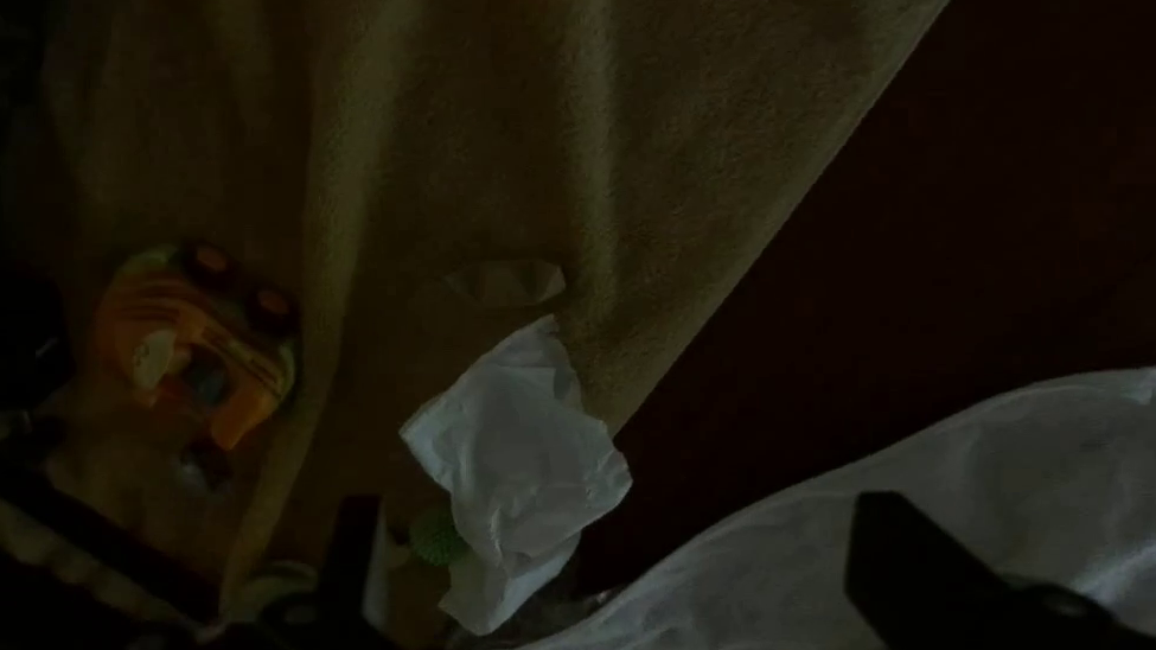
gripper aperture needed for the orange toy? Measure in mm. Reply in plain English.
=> Somewhere near 116mm.
